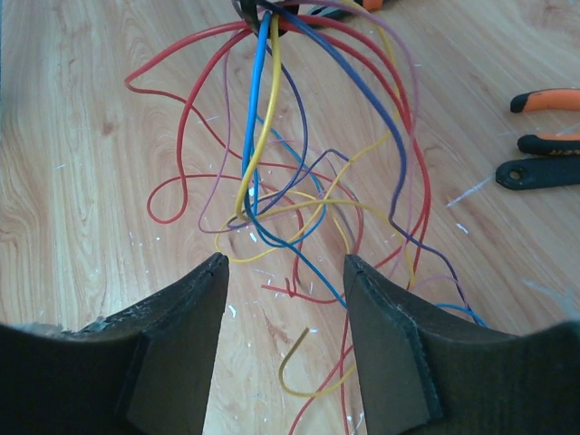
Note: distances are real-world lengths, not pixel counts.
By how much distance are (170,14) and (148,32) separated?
3.7cm

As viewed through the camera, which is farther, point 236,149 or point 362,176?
point 236,149

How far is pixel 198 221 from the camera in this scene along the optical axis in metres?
0.29

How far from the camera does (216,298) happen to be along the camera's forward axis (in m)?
0.12

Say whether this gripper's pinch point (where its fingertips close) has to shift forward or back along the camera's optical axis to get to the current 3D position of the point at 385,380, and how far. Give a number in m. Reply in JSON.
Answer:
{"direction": "back", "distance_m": 0.061}

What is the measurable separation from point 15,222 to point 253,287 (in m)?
0.23

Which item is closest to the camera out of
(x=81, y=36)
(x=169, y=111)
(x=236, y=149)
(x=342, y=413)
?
(x=342, y=413)

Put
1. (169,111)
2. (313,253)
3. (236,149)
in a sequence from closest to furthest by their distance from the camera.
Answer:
1. (313,253)
2. (236,149)
3. (169,111)

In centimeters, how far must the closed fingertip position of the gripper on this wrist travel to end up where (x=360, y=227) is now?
12.9

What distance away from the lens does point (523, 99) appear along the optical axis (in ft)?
0.90

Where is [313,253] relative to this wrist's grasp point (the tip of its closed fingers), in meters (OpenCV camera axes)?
(0.025, 0.008, 0.110)

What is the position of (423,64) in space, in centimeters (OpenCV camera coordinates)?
(12.6, -13.9, 32.4)

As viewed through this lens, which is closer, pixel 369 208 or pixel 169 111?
pixel 369 208

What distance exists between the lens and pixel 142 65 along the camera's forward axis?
0.38m

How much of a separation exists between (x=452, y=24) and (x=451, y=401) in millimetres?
381

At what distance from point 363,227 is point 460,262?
0.229 ft

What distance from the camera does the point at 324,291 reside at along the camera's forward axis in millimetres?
245

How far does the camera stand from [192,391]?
0.317 ft

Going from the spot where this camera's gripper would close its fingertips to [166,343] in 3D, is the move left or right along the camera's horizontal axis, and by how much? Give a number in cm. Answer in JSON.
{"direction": "left", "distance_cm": 2.0}

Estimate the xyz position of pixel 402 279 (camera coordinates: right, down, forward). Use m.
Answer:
(0.079, 0.044, 0.241)

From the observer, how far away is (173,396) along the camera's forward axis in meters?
0.08

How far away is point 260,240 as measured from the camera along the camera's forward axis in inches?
10.63

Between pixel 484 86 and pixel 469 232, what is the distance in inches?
5.56

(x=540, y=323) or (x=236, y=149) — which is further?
(x=236, y=149)

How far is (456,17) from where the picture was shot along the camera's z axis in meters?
0.34

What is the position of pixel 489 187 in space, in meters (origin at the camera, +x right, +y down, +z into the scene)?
(0.151, -0.021, 0.261)

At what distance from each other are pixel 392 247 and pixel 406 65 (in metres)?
0.18
